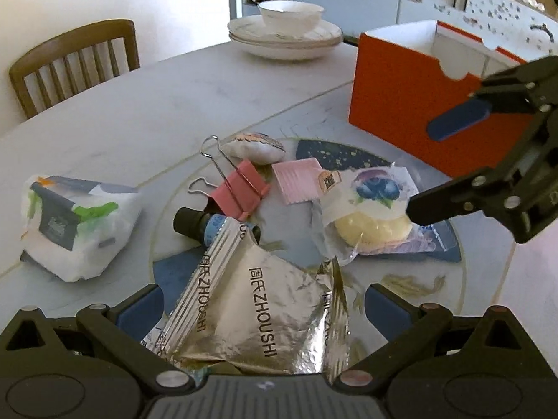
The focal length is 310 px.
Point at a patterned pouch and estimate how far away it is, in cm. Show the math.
Pixel: (253, 147)
Opposite edges: (231, 139), (282, 157)
Size in pixels = √((282 - 231)² + (157 - 139)²) = 54 px
Physical size ≈ 4.7 cm
Depth = focal length · physical size / size in pixels = 310 · 4.7 / 54 = 27.0 cm
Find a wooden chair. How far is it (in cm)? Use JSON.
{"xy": [77, 63], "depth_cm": 84.3}
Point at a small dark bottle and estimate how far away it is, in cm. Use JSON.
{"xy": [196, 224], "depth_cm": 21.4}
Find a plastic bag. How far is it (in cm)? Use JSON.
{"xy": [77, 221], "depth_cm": 18.2}
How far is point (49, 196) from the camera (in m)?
0.187
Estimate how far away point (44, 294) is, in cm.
19.2
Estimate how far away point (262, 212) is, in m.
0.249
